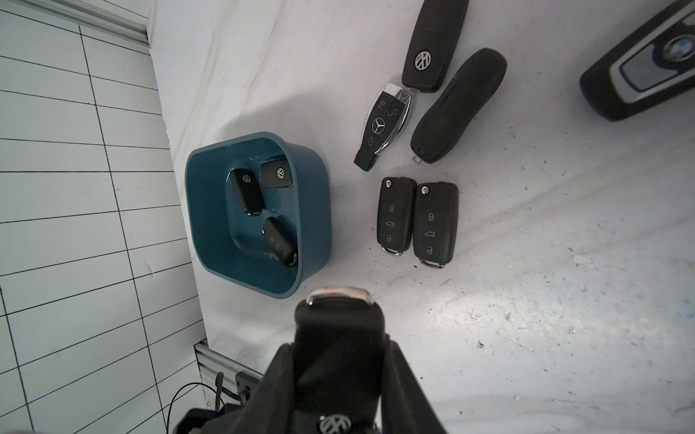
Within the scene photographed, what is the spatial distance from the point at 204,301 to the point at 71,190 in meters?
0.325

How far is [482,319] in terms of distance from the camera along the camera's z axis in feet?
0.668

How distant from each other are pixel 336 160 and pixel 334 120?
41mm

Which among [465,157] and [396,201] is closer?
[465,157]

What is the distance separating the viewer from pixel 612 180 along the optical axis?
14.8cm

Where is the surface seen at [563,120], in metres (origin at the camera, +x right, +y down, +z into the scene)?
(0.147, -0.058, 0.158)

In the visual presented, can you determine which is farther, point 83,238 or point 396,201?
point 83,238

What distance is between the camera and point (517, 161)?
175 millimetres

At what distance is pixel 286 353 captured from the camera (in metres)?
0.079

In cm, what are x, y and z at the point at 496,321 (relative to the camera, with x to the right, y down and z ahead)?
(12.9, 7.9, 19.8)

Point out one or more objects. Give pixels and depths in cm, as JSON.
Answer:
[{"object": "black VW car key", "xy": [338, 319], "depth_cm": 8.0}]

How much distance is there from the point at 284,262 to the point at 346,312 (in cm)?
25.8

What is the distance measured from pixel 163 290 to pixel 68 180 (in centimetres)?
26.8

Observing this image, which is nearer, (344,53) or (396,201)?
(396,201)

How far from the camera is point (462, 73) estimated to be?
17.3 cm

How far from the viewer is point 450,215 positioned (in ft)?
0.634

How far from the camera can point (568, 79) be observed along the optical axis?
154 mm

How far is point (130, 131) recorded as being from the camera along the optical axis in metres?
0.547
